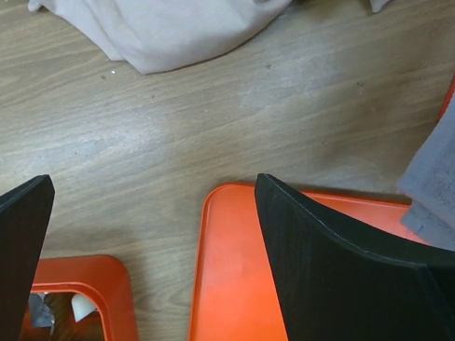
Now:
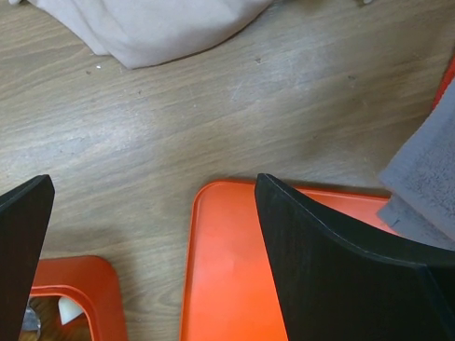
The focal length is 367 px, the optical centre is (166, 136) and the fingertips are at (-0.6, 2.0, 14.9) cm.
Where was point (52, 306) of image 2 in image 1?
[66, 303]
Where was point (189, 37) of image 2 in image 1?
[201, 44]
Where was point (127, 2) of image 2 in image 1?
[141, 10]
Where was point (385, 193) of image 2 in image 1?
[405, 199]
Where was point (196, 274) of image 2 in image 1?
[205, 275]
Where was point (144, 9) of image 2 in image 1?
[158, 17]
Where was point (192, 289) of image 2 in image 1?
[201, 290]
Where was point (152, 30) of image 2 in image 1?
[165, 37]
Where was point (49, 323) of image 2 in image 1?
[63, 319]
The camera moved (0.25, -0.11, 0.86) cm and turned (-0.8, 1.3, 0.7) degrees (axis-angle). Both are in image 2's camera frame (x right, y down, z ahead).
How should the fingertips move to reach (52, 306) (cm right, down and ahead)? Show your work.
In image 1: (66, 303)
Lens distortion: small
Corrected for the turn = (66, 303) rotated by (0.8, -1.3, -0.7) degrees = (60, 299)
Shift in x = 60 − 52 = 8 px, too small to triangulate
Depth ≈ 26.8 cm
Right of the camera ≈ -8.4 cm
Down from the camera ≈ 12.6 cm
Offset = (right, down, depth) − fingertips = (-8.4, 12.6, 26.8) − (-0.6, 2.0, 14.9) = (-7.8, 10.6, 11.9) cm
Would the fingertips close on that exact spot? no
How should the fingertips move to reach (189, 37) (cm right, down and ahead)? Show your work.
In image 1: (201, 44)
Lens distortion: small
Corrected for the turn = (201, 44) rotated by (0.8, -1.3, -0.7) degrees = (192, 38)
Shift in x = 192 − 189 = 3 px, too small to triangulate
Depth ≈ 24.6 cm
Right of the camera = (x − centre x) × depth / focal length = (189 − 166) × 24.6 / 367 = 1.5 cm
Down from the camera = (y − centre y) × depth / focal length = (37 − 136) × 24.6 / 367 = -6.6 cm
Offset = (right, down, depth) − fingertips = (1.5, -6.6, 24.6) − (-0.6, 2.0, 14.9) = (2.1, -8.6, 9.7) cm
Would the fingertips close on that exact spot? no
